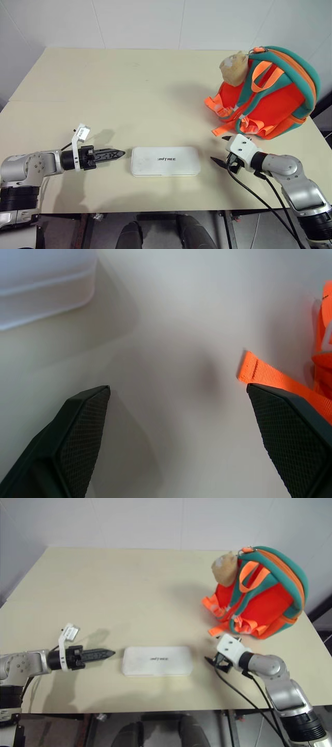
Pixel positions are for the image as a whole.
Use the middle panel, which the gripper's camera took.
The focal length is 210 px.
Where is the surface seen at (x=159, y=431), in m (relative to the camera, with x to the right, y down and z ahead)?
(-0.002, 0.029, 0.103)

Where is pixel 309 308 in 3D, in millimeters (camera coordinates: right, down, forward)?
(143, -64, 198)

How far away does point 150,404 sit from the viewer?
0.106m

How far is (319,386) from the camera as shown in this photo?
15.0cm

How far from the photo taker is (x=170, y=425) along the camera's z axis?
0.348 feet

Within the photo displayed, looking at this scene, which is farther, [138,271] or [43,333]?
[138,271]

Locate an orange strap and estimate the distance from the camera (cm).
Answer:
(275, 379), 14.4 cm

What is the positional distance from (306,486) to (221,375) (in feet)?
0.254

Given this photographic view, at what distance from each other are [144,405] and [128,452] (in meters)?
0.024

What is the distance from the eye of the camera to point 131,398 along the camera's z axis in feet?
0.339

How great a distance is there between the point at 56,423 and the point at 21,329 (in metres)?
0.055

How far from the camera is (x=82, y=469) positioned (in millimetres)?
67

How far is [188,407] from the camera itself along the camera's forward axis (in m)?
0.113

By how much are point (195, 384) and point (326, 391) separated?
0.101 m

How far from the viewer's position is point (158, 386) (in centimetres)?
11.1

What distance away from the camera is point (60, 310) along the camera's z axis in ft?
0.325

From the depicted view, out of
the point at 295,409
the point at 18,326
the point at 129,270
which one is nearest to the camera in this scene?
the point at 295,409

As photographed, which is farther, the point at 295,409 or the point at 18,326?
the point at 18,326
